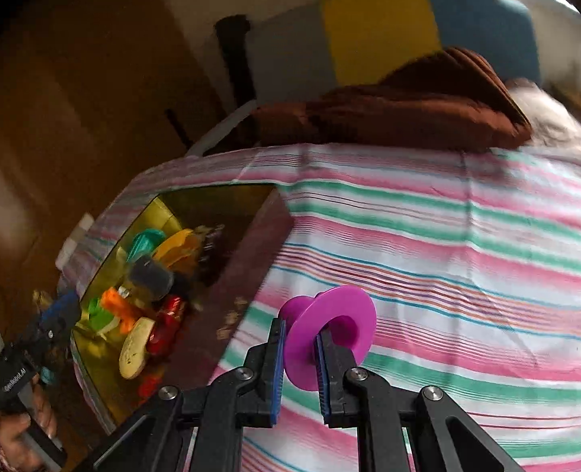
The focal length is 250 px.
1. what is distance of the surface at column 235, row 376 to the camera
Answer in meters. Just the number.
0.074
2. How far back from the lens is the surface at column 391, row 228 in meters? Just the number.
0.235
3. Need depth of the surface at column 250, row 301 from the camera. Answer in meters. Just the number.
0.222
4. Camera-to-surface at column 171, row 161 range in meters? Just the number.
0.746
